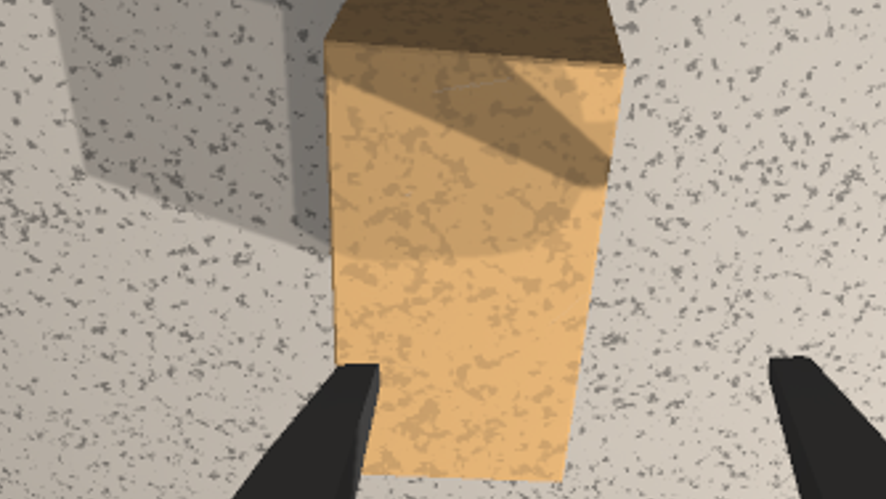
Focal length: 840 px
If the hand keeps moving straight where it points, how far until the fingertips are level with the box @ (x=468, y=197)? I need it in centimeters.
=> 3.1
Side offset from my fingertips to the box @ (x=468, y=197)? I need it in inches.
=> 0.9 left
